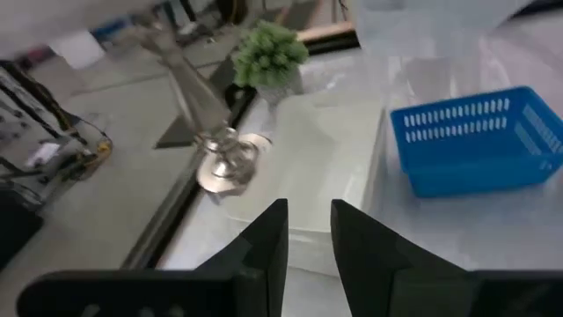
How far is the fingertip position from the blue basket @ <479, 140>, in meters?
0.347 meters.
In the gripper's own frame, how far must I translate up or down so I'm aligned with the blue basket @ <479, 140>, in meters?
Down by 0.042 meters.
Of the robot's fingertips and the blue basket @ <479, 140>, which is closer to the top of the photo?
The blue basket @ <479, 140>.
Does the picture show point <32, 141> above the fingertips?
Yes.
